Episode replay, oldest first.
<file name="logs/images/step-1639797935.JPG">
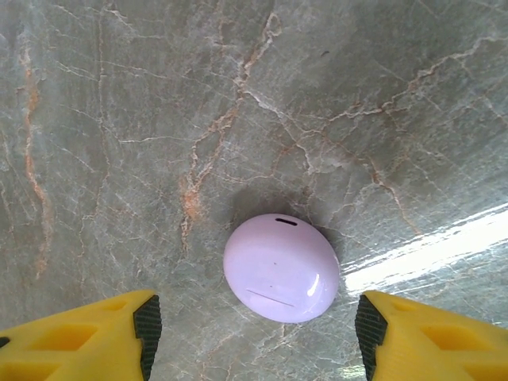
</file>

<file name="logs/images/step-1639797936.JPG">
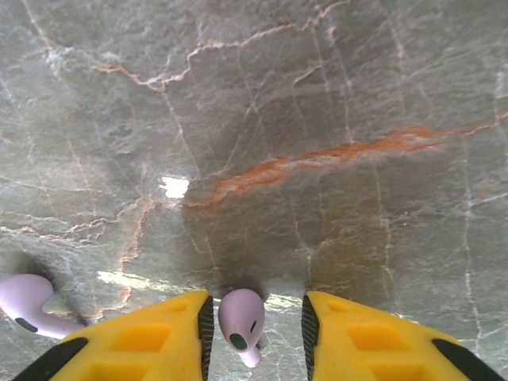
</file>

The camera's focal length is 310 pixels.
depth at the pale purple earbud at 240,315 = 8.0 centimetres
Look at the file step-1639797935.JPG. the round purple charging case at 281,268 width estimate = 4.8 centimetres
